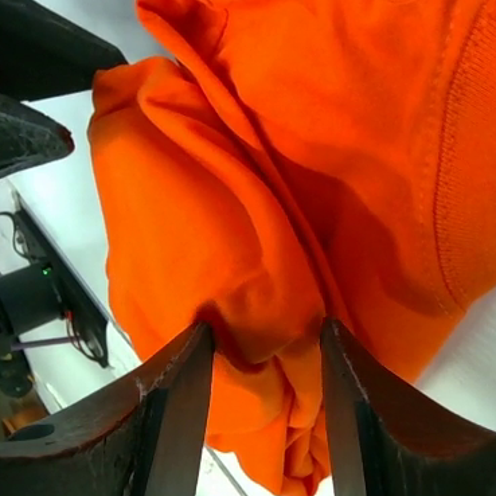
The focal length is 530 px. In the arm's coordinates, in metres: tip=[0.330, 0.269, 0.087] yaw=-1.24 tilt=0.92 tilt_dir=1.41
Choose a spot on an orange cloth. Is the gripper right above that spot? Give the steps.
Orange cloth: pixel (364, 136)
Where the gripper would land: (267, 330)
Error right in the picture: about -0.003 m
Error up in the picture: about 0.047 m
Picture right, in the arm's axes = (cos(yaw), sin(yaw)) = (cos(-1.24), sin(-1.24)) = (0.325, -0.946)
Picture up, in the arm's axes = (-sin(yaw), cos(yaw)) = (0.946, 0.325)
Move = error right * picture right + error up * picture up = -0.003 * (0.325, -0.946) + 0.047 * (0.946, 0.325) = (0.043, 0.018) m
Target = tip + move = (0.330, 0.269) + (0.043, 0.018) = (0.373, 0.287) m
Distance to move = sqrt(0.043^2 + 0.018^2) = 0.047 m
Lined up (within 0.02 m)? 0.047 >= 0.02, so no
